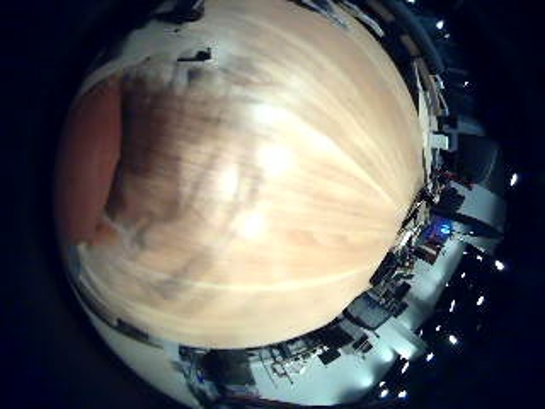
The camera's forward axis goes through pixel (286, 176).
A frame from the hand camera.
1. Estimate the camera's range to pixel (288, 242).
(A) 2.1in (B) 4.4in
B
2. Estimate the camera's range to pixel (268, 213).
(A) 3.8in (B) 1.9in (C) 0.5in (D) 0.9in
A
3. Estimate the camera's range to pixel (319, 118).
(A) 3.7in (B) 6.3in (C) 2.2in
A
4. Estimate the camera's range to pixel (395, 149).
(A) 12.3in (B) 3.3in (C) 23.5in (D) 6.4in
D
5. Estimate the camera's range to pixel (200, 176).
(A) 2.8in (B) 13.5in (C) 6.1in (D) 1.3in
A
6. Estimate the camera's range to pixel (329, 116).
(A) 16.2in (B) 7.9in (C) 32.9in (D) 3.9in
D
